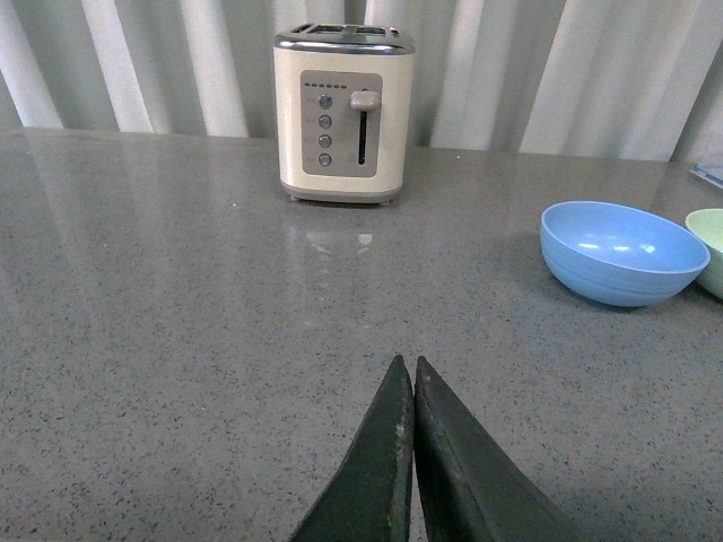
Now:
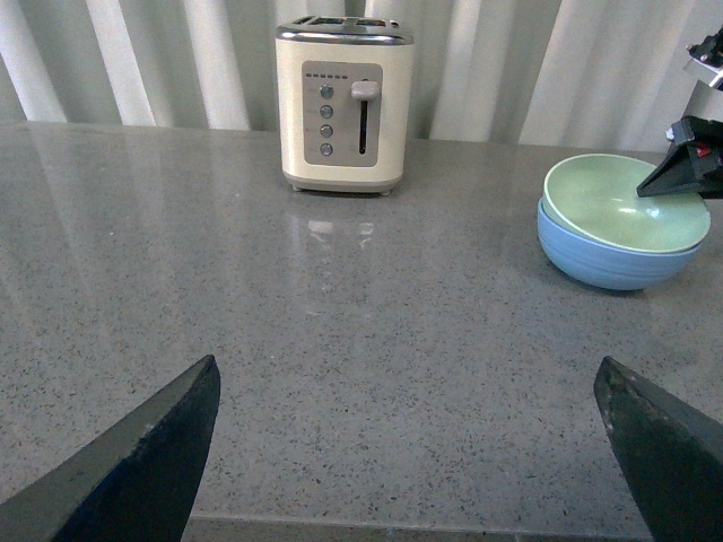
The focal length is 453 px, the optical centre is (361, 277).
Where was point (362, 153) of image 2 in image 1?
[361, 163]
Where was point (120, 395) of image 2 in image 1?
[109, 419]
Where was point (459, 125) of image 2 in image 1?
[459, 133]
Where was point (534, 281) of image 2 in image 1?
[537, 297]
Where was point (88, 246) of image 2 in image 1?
[81, 258]
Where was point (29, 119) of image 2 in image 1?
[25, 125]
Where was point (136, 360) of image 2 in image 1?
[127, 381]
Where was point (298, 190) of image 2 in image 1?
[296, 200]
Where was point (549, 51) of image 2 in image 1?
[550, 59]
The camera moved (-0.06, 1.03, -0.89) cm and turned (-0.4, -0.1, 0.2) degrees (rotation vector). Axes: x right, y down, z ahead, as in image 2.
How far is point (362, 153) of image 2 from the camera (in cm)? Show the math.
Same point in image 1: (361, 163)
Lens distortion: small
Corrected for the turn = (361, 163) rotated by (0.4, 0.1, -0.2) degrees = (361, 160)
Shift in y = 160 - 153 = 7 px, too small to triangulate
Depth by eye ~ 51.0 cm
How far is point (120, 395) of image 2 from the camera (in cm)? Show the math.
Same point in image 1: (109, 419)
Lens distortion: small
Corrected for the turn = (109, 419) rotated by (0.4, 0.1, -0.2) degrees = (111, 416)
Shift in y = 416 - 395 = 21 px
Pixels from centre = 416 - 277 = 139 px
Depth = (focal length * move down - pixels from centre * move ahead) / shift = (453 * 1.03 - 139 * (-0.89)) / 21 = (466.59 - (-123.71)) / 21 = 590.3 / 21 = 28.1 cm
